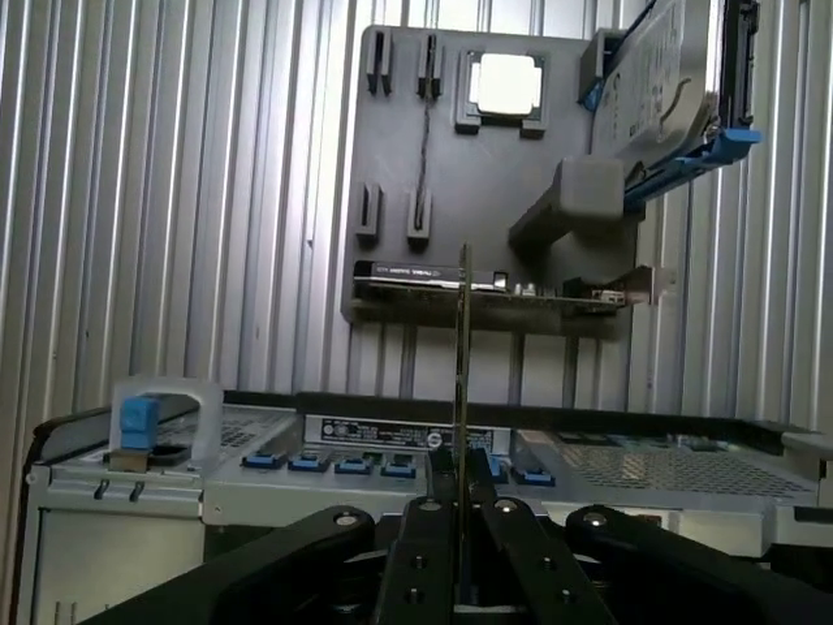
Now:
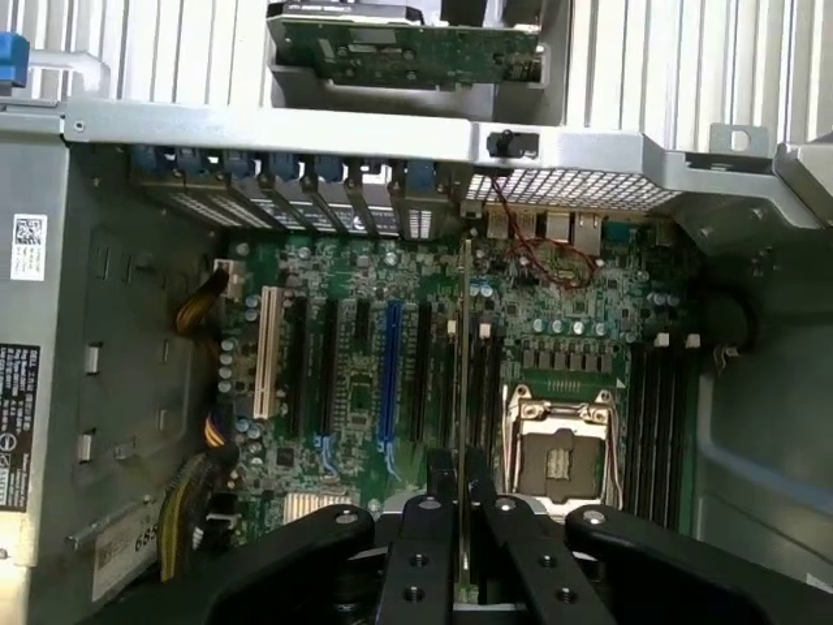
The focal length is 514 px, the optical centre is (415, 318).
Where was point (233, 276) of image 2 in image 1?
hidden
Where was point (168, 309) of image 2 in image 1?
hidden
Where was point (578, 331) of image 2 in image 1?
hidden
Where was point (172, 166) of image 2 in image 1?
hidden
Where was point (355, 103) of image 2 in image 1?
[425, 314]
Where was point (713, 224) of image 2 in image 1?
hidden
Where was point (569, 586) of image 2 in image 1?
on the gripper
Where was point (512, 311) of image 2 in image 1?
hidden
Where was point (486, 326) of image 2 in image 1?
hidden
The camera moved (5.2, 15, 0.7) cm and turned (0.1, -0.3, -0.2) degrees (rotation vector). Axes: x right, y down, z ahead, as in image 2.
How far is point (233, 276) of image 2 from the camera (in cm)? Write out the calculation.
Same point in image 1: hidden, so can't triangulate
Estimated depth ≈ 32.3 cm
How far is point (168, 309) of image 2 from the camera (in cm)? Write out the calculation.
Same point in image 1: hidden, so can't triangulate
Estimated depth ≈ 28.7 cm
